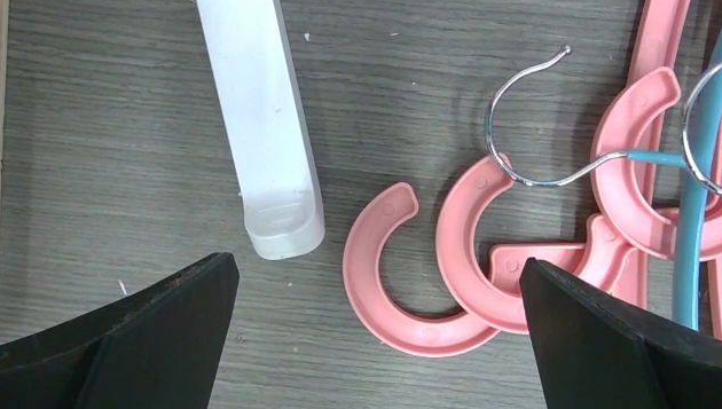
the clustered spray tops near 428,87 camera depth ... Not visible.
spatial distance the spot at 666,406 to the pink hook tops near 383,309 ... 151 millimetres.
